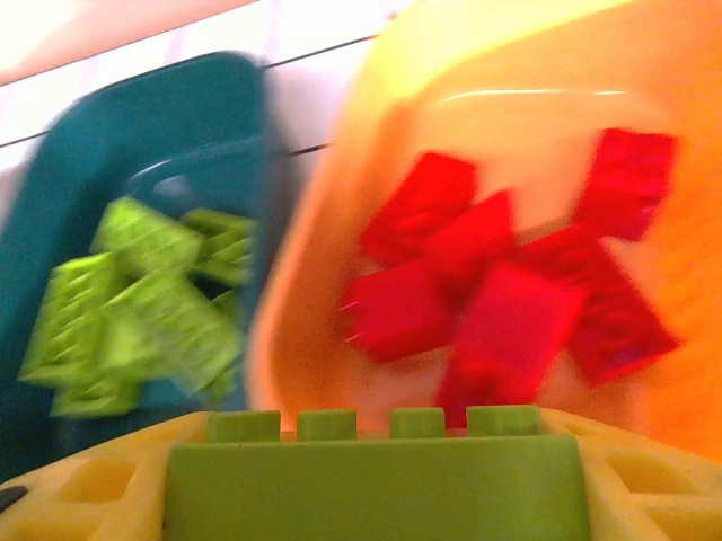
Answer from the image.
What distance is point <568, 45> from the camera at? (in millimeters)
The camera is 232 millimeters from point <568, 45>.
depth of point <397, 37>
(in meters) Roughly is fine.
That's 0.23 meters.
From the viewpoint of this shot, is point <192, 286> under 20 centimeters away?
no
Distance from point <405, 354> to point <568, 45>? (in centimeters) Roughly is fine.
18 centimeters or so.
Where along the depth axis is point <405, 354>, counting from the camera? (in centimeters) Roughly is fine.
About 21 centimeters.
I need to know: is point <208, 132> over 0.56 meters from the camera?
no
